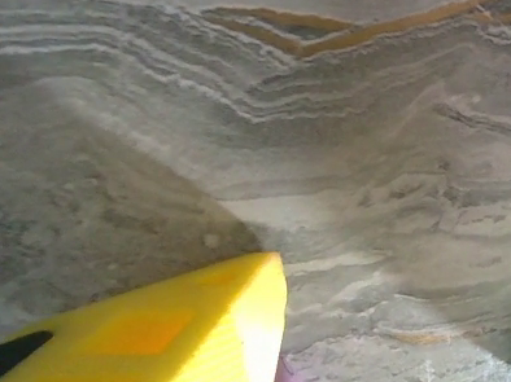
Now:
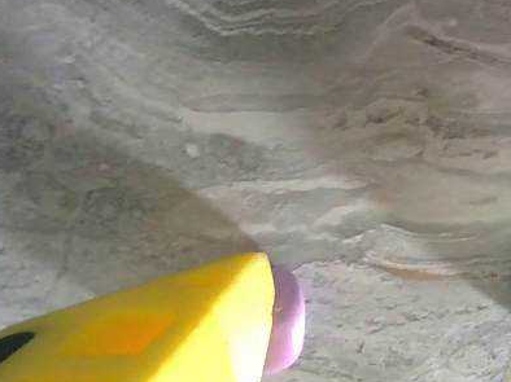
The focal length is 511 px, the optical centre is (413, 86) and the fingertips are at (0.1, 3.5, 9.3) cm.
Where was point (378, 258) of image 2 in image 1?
[388, 327]
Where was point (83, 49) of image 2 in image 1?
[101, 145]
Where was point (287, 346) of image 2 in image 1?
out of view
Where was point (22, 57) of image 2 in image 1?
[30, 158]
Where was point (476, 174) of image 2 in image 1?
[486, 237]
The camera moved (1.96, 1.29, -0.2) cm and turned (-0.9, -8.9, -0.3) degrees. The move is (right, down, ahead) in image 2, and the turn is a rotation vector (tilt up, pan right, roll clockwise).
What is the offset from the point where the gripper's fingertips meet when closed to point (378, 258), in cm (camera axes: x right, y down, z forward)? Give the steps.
In image 1: (388, 327)
Lens distortion: small
With the camera's turn undone = (388, 327) rotated by (0.9, 8.9, 0.3) degrees = (466, 318)
Shift in x = 466 − 378 = 88 px
Pixels from centre = 466 − 413 = 53 px
Depth = (focal length × move right − pixels from centre × move ahead) / shift = (511 × 1.96 − 53 × (-0.2)) / 88 = (1001.56 − (-10.6)) / 88 = 1012.16 / 88 = 11.5 cm
Right of the camera = (x − centre x) × depth / focal length = (378 − 413) × 11.5 / 511 = -0.8 cm
Down from the camera = (y − centre y) × depth / focal length = (258 − 86) × 11.5 / 511 = 3.9 cm
Offset = (right, down, depth) − fingertips = (-0.8, 3.9, 11.5) − (0.1, 3.5, 9.3) = (-0.9, 0.4, 2.2) cm
If I closed now, would that point be between the fingertips? no
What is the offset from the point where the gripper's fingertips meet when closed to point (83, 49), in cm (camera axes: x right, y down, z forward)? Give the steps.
In image 1: (101, 145)
Lens distortion: small
With the camera's turn undone = (101, 145) rotated by (0.9, 8.9, 0.3) degrees = (201, 131)
Shift in x = 201 − 83 = 118 px
Pixels from centre = 201 − 413 = -212 px
Depth = (focal length × move right − pixels from centre × move ahead) / shift = (511 × 1.96 − (-212) × (-0.2)) / 118 = (1001.56 − 42.4) / 118 = 959.16 / 118 = 8.1 cm
Right of the camera = (x − centre x) × depth / focal length = (83 − 413) × 8.1 / 511 = -5.2 cm
Down from the camera = (y − centre y) × depth / focal length = (49 − 86) × 8.1 / 511 = -0.6 cm
Offset = (right, down, depth) − fingertips = (-5.2, -0.6, 8.1) − (0.1, 3.5, 9.3) = (-5.3, -4.1, -1.2) cm
If I closed now, would that point be between the fingertips? no
